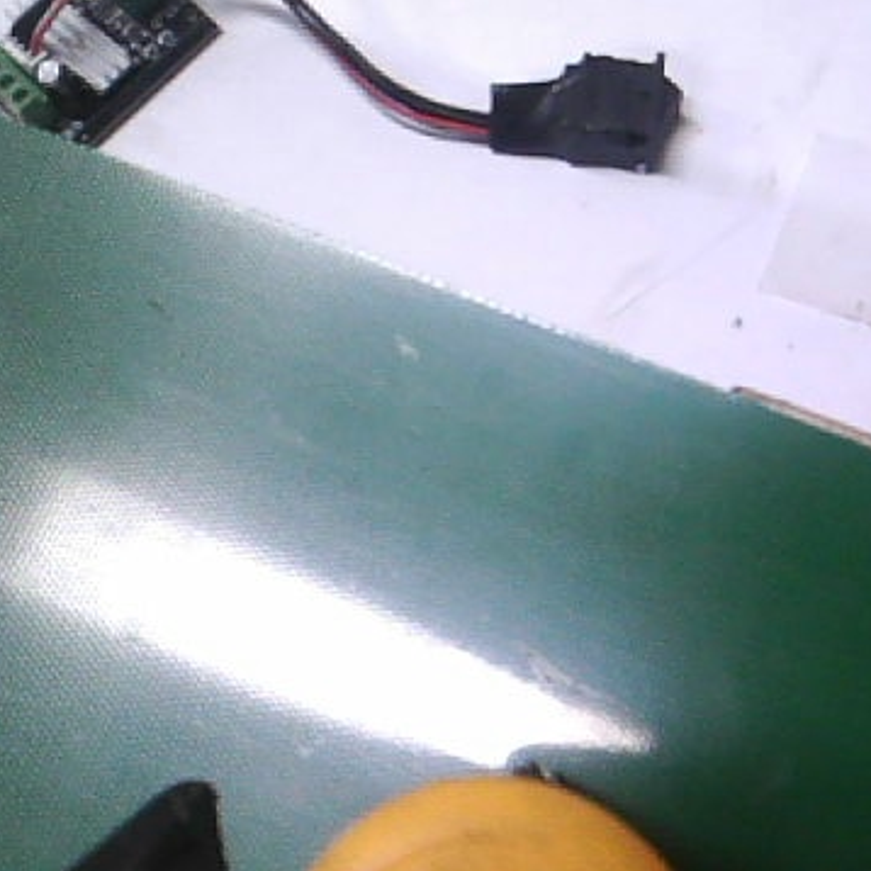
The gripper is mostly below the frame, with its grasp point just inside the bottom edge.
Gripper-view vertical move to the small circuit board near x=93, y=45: up
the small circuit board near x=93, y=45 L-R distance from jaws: left 11.0 centimeters
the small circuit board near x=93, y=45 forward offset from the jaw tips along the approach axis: 19.8 centimeters
